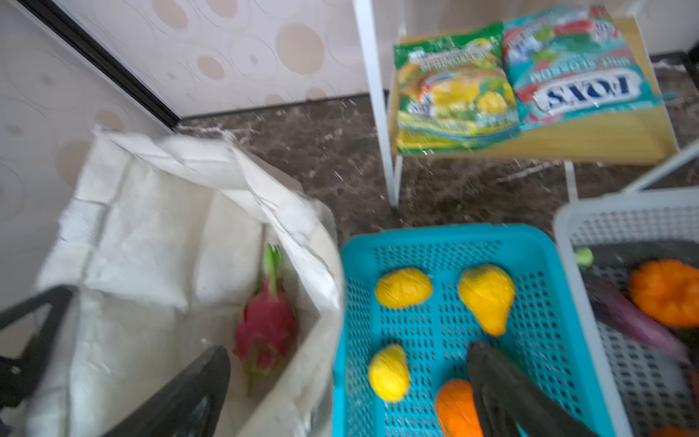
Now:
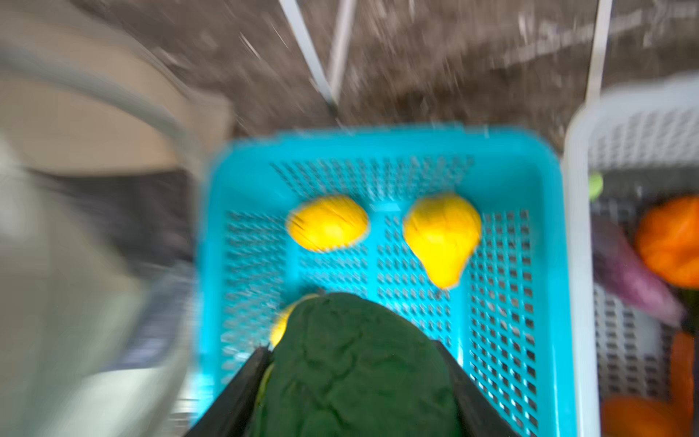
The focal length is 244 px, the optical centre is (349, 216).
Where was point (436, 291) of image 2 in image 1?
[489, 339]
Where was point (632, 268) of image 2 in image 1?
[630, 312]
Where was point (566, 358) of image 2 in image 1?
[589, 367]
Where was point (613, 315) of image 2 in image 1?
[636, 357]
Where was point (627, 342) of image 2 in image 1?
[656, 381]
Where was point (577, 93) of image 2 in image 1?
[562, 195]
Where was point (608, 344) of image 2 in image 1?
[641, 383]
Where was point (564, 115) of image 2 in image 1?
[557, 210]
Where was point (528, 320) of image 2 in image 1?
[560, 347]
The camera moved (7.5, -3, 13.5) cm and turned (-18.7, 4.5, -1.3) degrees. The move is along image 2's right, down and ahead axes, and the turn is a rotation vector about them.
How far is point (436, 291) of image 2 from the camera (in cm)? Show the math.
Match in image 1: (489, 339)
Lens distortion: small, but non-square pixels can throw off triangulation
Estimated depth ≈ 27.2 cm
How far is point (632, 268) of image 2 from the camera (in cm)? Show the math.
Match in image 1: (630, 312)
Lens distortion: small
Without the rotation = (630, 312) rotated by (18.7, -4.5, 1.3) degrees = (572, 229)
Shift in x = 572 - 632 = -60 px
Pixels from centre = 572 - 349 = 223 px
Depth = (focal length × move right - pixels from centre × move ahead) / shift = (244 × 7.5 - 223 × 13.5) / (-60) = (1830 - 3010.5) / (-60) = -1180.5 / (-60) = 19.7 cm
